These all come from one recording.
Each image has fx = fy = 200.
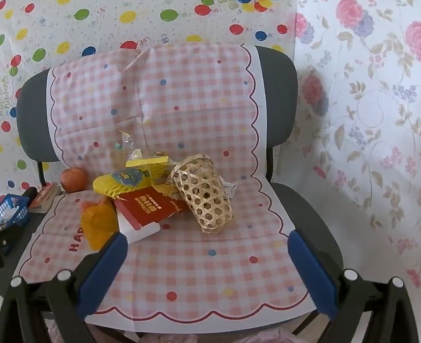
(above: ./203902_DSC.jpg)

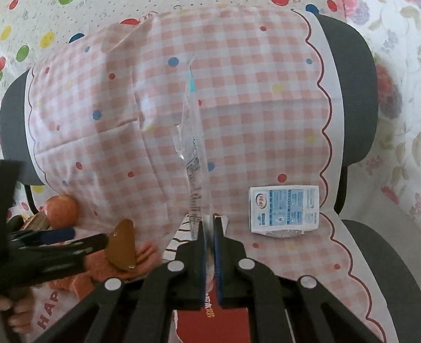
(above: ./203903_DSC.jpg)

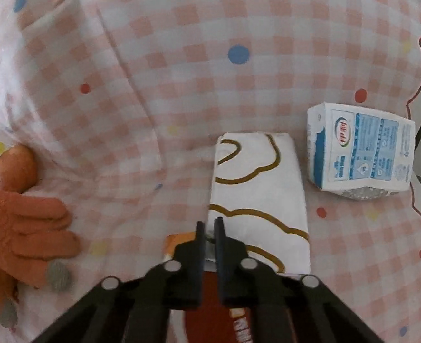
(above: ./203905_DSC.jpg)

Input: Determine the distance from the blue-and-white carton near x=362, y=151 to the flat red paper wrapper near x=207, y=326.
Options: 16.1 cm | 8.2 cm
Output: 16.1 cm
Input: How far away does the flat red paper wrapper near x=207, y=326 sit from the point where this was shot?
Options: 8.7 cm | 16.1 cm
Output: 8.7 cm
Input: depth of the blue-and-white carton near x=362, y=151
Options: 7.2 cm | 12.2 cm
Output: 12.2 cm
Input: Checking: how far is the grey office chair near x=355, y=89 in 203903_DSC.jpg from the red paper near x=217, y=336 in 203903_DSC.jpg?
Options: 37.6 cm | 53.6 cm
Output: 37.6 cm
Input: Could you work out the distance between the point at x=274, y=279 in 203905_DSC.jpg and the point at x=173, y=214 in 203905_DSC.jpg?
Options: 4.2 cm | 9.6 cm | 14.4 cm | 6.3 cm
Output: 9.6 cm
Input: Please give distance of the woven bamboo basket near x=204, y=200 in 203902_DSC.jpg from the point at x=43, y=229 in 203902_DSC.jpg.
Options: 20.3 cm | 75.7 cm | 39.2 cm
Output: 39.2 cm
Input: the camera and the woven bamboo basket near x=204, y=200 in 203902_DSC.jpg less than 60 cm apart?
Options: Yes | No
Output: Yes
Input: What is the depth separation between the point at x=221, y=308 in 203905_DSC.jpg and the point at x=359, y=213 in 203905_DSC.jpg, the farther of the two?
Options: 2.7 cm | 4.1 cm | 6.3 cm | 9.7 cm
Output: 4.1 cm
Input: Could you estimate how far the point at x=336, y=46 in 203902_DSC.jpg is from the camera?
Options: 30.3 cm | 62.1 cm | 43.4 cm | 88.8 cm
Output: 43.4 cm
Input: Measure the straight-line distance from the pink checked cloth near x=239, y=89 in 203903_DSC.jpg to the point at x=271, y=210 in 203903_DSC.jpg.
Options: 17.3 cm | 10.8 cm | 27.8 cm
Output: 17.3 cm
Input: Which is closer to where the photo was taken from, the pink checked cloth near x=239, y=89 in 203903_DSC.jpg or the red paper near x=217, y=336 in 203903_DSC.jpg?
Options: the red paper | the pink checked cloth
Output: the red paper
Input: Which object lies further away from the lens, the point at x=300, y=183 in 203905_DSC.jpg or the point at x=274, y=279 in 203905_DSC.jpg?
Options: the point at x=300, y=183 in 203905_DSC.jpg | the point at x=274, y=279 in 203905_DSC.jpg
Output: the point at x=300, y=183 in 203905_DSC.jpg
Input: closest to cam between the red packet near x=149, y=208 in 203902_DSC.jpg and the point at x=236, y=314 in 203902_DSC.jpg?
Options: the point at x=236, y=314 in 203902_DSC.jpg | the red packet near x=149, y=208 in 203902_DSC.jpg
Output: the point at x=236, y=314 in 203902_DSC.jpg
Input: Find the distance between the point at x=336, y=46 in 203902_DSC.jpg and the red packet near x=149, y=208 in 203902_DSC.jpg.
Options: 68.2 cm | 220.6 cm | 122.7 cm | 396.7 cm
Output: 68.2 cm
